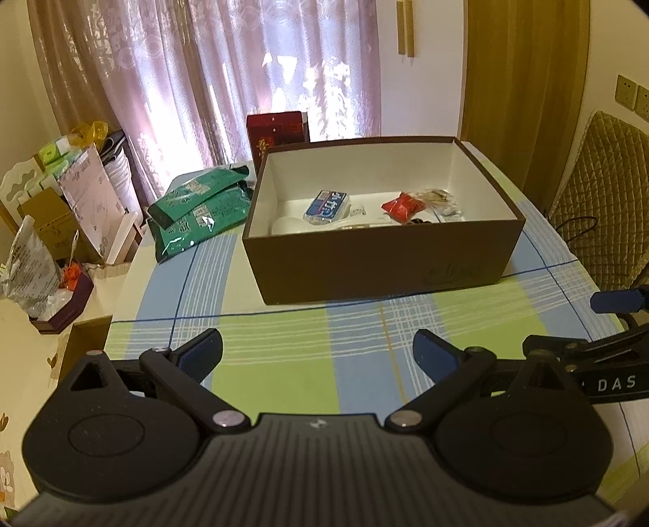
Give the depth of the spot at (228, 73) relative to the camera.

~123.0 cm.

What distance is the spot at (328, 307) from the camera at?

~39.2 cm.

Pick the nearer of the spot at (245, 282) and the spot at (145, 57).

The spot at (245, 282).

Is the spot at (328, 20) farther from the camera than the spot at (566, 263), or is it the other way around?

The spot at (328, 20).

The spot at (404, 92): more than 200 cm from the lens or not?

No.

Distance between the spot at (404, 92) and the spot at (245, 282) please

~101.3 cm.

